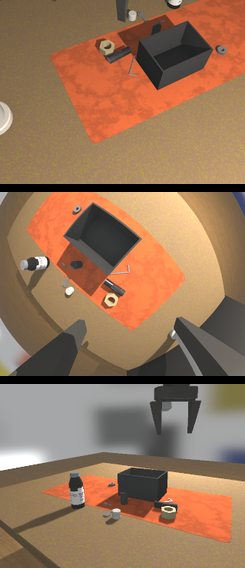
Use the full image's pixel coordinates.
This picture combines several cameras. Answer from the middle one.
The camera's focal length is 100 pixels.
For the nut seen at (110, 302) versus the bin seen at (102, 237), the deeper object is the nut.
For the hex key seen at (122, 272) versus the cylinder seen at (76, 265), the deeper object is the hex key.
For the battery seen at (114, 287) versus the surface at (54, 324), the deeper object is the surface at (54, 324).
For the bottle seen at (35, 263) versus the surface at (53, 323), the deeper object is the surface at (53, 323).
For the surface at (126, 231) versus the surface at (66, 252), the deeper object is the surface at (66, 252).
